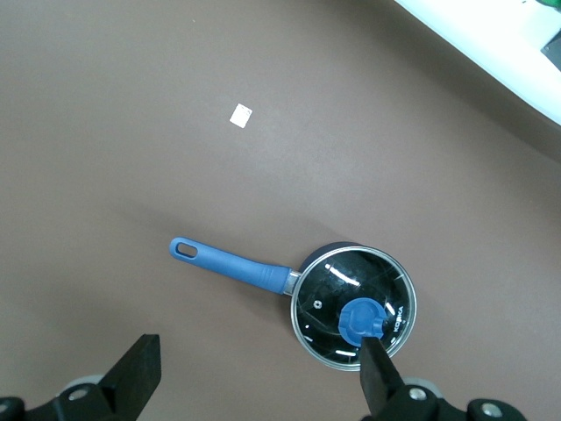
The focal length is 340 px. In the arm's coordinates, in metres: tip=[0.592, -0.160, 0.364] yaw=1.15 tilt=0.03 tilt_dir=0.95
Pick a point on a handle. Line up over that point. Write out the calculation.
Handle: pixel (267, 276)
Going straight down, the gripper lands at: (270, 232)
Error right in the picture: about -0.004 m
Error up in the picture: about -0.045 m
Picture right, in the arm's axes = (cos(yaw), sin(yaw)) = (cos(1.15), sin(1.15)) = (0.408, 0.913)
Picture up, in the arm's axes = (-sin(yaw), cos(yaw)) = (-0.913, 0.408)
Move = error right * picture right + error up * picture up = -0.004 * (0.408, 0.913) + (-0.045) * (-0.913, 0.408) = (0.039, -0.022) m
New position = tip + move = (0.592, -0.160) + (0.039, -0.022) = (0.631, -0.182) m
Length of the move = sqrt(0.039^2 + (-0.022)^2) = 0.045 m
Already lined up (within 0.02 m)? 0.045 >= 0.02, so no
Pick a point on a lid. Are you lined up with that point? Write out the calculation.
Lid: pixel (361, 284)
Going straight down, the gripper lands at: (270, 232)
Error right in the picture: about 0.129 m
Error up in the picture: about -0.071 m
Picture right, in the arm's axes = (cos(yaw), sin(yaw)) = (cos(1.15), sin(1.15)) = (0.408, 0.913)
Picture up, in the arm's axes = (-sin(yaw), cos(yaw)) = (-0.913, 0.408)
Move = error right * picture right + error up * picture up = 0.129 * (0.408, 0.913) + (-0.071) * (-0.913, 0.408) = (0.117, 0.089) m
New position = tip + move = (0.592, -0.160) + (0.117, 0.089) = (0.709, -0.071) m
Length of the move = sqrt(0.117^2 + 0.089^2) = 0.147 m
Lined up (within 0.02 m)? 0.147 >= 0.02, so no
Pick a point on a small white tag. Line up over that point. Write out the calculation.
Small white tag: pixel (242, 113)
Going straight down, the gripper lands at: (270, 232)
Error right in the picture: about -0.040 m
Error up in the picture: about 0.184 m
Picture right, in the arm's axes = (cos(yaw), sin(yaw)) = (cos(1.15), sin(1.15)) = (0.408, 0.913)
Picture up, in the arm's axes = (-sin(yaw), cos(yaw)) = (-0.913, 0.408)
Move = error right * picture right + error up * picture up = -0.040 * (0.408, 0.913) + 0.184 * (-0.913, 0.408) = (-0.184, 0.039) m
New position = tip + move = (0.592, -0.160) + (-0.184, 0.039) = (0.408, -0.121) m
Length of the move = sqrt((-0.184)^2 + 0.039^2) = 0.188 m
Already lined up (within 0.02 m)? 0.188 >= 0.02, so no
